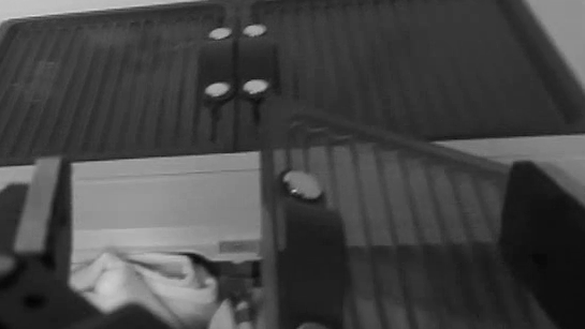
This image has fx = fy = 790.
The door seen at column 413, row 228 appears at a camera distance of 16.3 inches.
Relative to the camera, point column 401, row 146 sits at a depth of 17.6 inches.
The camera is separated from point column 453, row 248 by 16.1 inches.
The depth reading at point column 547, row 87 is 20.5 inches.
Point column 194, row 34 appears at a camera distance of 23.2 inches.
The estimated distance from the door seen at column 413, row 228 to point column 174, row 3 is 12.0 inches.
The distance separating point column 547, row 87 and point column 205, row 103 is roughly 8.3 inches.
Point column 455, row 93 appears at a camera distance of 20.5 inches.
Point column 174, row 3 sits 24.6 inches from the camera.
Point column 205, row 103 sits 20.3 inches from the camera.
